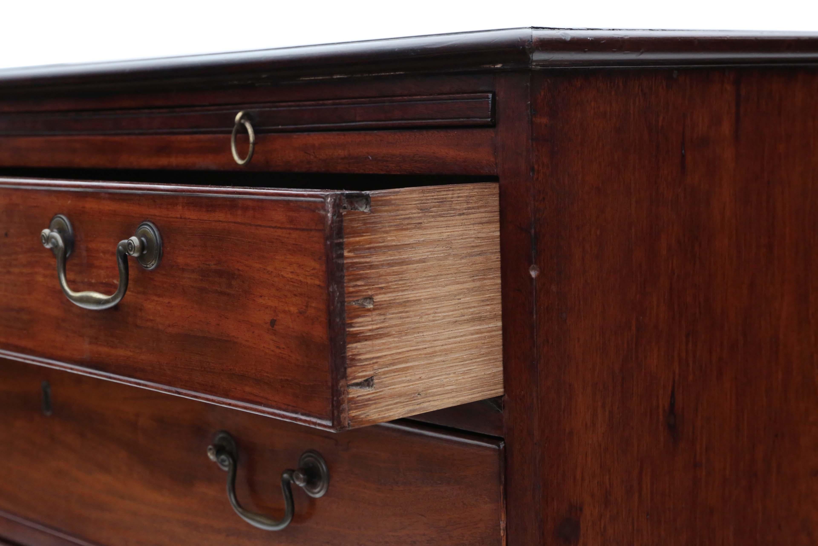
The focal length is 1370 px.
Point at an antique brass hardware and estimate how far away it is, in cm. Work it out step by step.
Location: (300, 476)
Endpoints: (207, 455), (323, 494)
Size in the image = √((323 - 207)² + (494 - 455)²) = 122 px
Physical size ≈ 8.0 cm
Distance = focal length × physical size / size in the image = 1370 × 8.0 / 122 = 89.8 cm
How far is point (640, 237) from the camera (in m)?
0.812
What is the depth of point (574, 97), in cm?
77.2
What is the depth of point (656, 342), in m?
0.827
